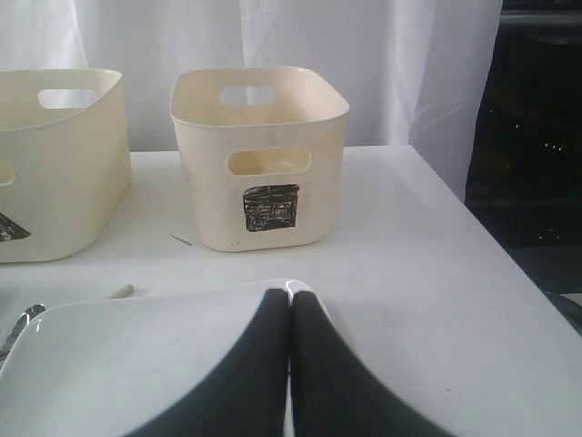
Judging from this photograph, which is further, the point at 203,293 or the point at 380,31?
the point at 380,31

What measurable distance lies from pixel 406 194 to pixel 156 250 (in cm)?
32.3

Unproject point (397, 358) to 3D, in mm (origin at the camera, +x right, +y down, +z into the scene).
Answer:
(83, 123, 347)

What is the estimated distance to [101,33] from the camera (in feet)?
2.205

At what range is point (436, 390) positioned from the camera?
0.321 meters

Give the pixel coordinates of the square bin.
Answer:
[265,155]

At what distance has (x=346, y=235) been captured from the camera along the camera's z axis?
0.504m

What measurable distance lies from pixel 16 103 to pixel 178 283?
364 millimetres

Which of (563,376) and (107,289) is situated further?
(107,289)

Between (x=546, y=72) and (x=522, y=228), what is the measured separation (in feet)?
1.530

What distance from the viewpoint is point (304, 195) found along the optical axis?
446 mm

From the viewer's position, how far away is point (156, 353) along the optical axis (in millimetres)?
348

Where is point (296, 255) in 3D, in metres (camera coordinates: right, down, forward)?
(0.007, 0.059, 0.471)

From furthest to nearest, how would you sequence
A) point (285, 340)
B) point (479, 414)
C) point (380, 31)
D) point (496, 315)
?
point (380, 31) → point (496, 315) → point (479, 414) → point (285, 340)

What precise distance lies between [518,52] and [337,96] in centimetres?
91.1

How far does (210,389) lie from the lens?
70mm

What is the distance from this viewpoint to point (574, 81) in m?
1.204

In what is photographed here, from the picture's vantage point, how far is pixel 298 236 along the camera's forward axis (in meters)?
0.474
